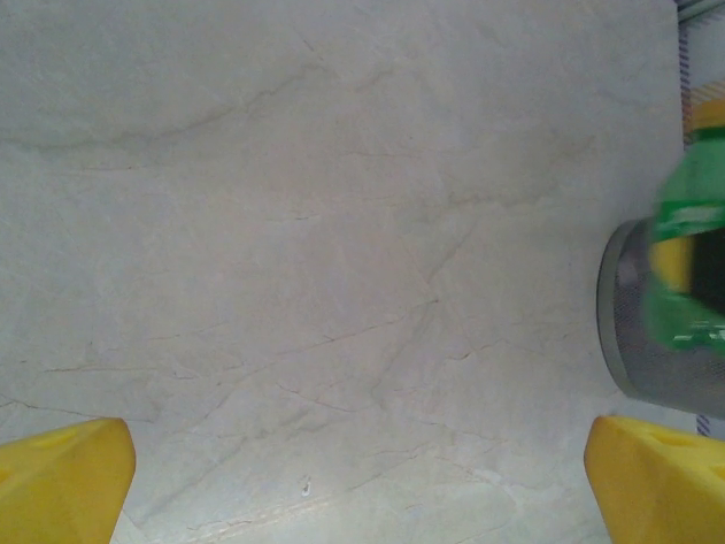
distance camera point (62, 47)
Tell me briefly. About 21.5 centimetres.
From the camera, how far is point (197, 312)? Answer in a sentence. I'd say 24.5 centimetres.
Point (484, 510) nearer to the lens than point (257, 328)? nope
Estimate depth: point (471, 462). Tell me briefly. About 35.9 centimetres.
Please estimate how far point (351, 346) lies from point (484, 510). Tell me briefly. Around 19.0 centimetres.
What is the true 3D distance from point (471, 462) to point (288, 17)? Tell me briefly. About 35.0 centimetres apart.
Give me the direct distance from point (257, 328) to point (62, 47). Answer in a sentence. They're about 17.3 centimetres apart.
